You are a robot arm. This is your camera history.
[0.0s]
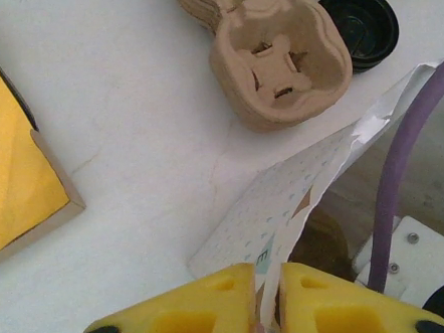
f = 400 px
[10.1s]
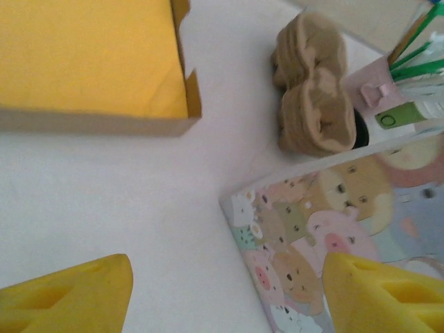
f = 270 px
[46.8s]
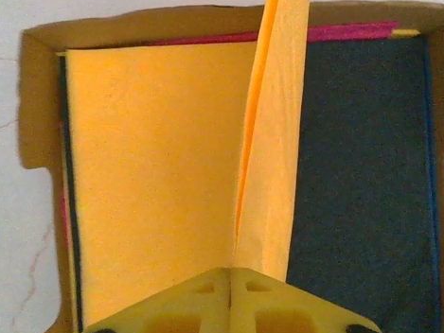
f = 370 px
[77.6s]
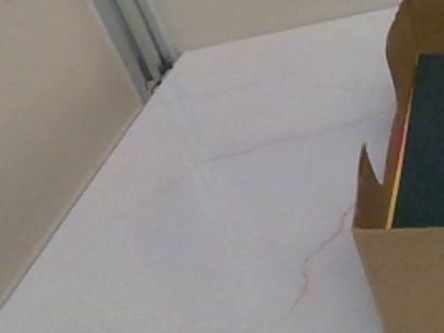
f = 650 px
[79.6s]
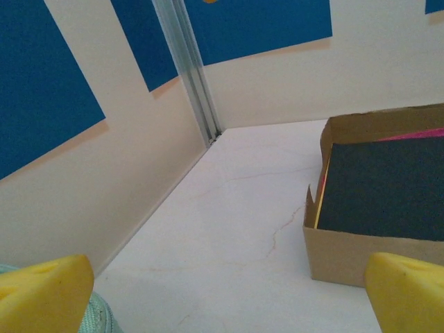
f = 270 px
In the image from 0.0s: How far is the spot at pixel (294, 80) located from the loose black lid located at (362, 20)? Approx. 118 millimetres
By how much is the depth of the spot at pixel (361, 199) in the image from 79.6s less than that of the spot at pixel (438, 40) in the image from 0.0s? 177 millimetres
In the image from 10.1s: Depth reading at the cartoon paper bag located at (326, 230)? Approx. 213 millimetres
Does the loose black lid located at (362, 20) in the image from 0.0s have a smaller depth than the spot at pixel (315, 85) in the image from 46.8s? No
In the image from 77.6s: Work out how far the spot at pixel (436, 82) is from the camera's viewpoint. Approx. 362 millimetres
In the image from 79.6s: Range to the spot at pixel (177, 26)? Approx. 524 millimetres
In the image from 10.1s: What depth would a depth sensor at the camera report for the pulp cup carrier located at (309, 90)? Approx. 392 millimetres
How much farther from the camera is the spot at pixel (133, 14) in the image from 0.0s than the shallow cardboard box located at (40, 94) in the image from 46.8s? 206 millimetres
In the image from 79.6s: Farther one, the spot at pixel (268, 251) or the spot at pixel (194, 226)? The spot at pixel (194, 226)
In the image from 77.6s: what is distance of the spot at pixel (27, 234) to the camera Approx. 490 millimetres
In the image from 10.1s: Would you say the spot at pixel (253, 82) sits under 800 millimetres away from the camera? Yes
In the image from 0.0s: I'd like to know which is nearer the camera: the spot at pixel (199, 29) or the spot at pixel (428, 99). The spot at pixel (428, 99)
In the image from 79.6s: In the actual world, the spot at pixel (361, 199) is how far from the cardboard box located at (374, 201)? Approx. 12 millimetres
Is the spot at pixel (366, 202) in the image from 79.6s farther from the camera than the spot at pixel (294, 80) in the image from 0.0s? No
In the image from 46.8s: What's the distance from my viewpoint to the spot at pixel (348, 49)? Approx. 199 millimetres
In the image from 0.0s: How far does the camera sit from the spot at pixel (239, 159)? Approx. 375 millimetres
